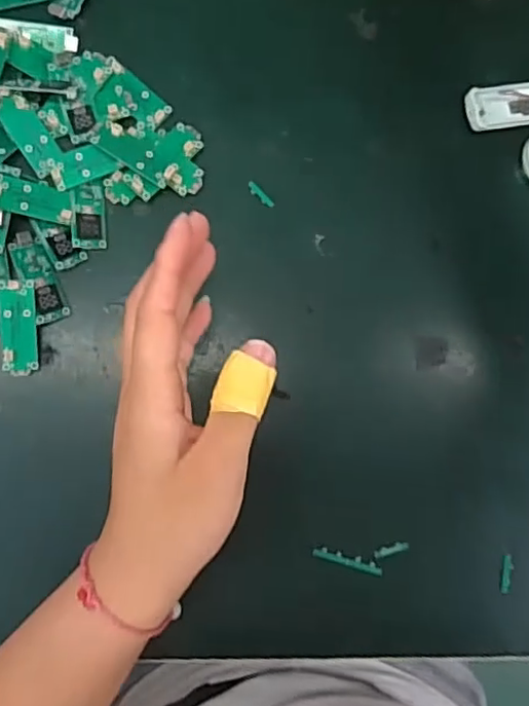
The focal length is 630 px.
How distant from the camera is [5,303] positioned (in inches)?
12.67

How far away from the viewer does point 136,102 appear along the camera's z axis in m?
0.345

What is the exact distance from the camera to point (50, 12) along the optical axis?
340mm

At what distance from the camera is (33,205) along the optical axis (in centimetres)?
32.4

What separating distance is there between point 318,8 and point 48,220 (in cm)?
20.6

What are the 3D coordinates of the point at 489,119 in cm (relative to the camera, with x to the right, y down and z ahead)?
(13.0, -14.1, 37.0)

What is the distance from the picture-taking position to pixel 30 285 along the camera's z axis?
32.3cm

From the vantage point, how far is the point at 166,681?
0.446 metres

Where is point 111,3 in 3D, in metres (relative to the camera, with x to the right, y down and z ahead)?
(-0.090, -0.206, 0.341)

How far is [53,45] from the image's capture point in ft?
1.101

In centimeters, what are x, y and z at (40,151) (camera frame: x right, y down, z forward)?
(-12.8, -11.7, 33.6)

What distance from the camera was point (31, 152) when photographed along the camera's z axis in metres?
0.335

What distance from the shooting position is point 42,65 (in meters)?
0.332
